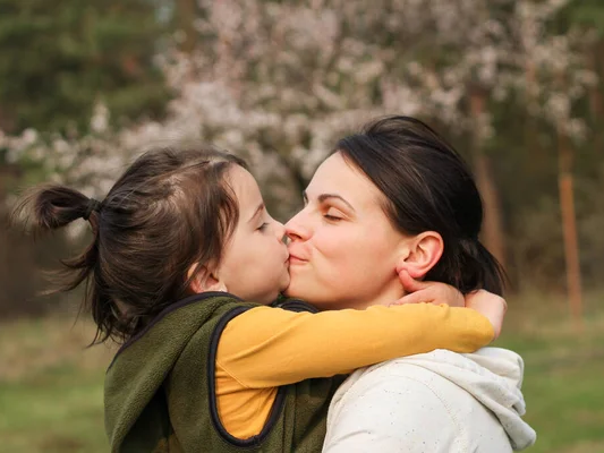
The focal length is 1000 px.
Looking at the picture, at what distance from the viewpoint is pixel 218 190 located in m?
2.02

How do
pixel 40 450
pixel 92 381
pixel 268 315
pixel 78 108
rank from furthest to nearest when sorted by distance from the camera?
pixel 78 108 > pixel 92 381 > pixel 40 450 > pixel 268 315

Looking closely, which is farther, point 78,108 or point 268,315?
point 78,108

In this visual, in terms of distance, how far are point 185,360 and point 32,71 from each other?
16946 mm

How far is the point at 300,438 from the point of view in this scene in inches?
73.1

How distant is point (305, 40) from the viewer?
41.6 feet

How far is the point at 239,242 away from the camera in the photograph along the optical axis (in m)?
2.03

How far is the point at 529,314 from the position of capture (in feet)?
46.2

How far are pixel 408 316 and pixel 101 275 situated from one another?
0.63m

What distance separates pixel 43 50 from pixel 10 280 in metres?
4.32

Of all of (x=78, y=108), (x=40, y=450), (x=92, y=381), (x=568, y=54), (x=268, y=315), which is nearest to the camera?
(x=268, y=315)

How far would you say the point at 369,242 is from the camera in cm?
201

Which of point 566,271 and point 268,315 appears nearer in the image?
point 268,315

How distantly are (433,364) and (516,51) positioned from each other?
1363cm

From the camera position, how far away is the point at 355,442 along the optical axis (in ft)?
5.36

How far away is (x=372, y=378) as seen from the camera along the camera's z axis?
5.80 ft

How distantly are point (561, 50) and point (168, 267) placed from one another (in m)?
13.4

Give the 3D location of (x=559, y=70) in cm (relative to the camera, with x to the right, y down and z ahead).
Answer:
(371, -225, 1451)

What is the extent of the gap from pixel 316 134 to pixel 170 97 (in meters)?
6.31

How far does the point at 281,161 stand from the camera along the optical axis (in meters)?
12.7

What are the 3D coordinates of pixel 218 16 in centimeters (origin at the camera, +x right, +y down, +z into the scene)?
(-111, -278, 1324)

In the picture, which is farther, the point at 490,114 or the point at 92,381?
the point at 490,114

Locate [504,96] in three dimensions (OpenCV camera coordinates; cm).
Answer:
(319, -204, 1577)
